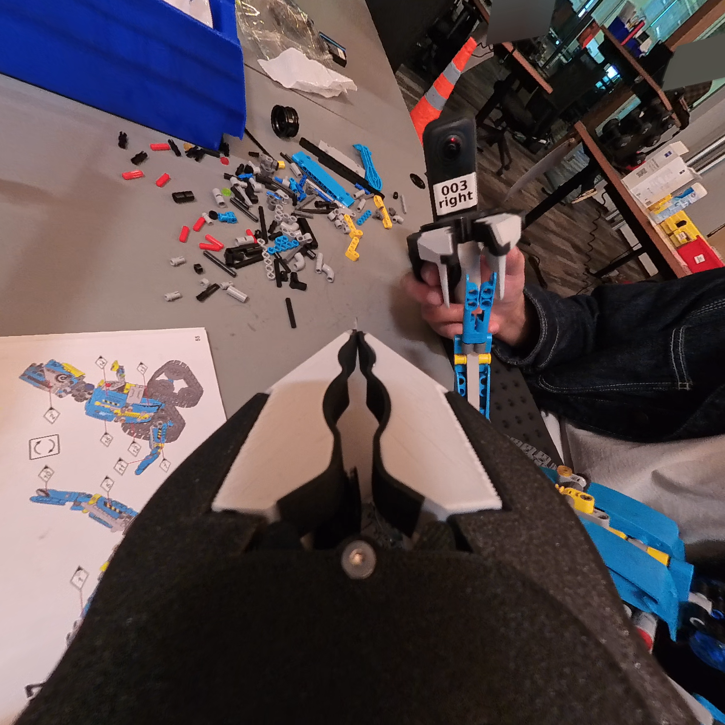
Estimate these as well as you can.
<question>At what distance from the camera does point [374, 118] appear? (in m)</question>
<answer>approximately 0.554 m</answer>
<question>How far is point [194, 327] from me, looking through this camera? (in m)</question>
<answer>approximately 0.233 m</answer>
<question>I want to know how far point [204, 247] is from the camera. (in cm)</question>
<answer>approximately 26.4 cm</answer>
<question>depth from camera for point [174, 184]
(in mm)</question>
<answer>approximately 277 mm</answer>
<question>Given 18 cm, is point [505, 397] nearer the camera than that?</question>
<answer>no</answer>
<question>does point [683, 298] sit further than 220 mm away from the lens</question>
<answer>yes</answer>
